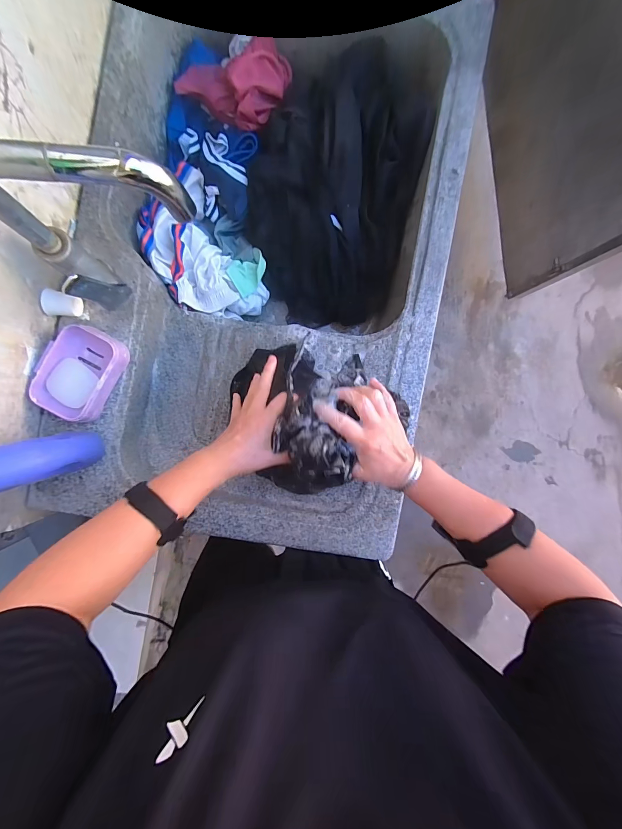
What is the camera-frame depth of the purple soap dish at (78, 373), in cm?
46.1
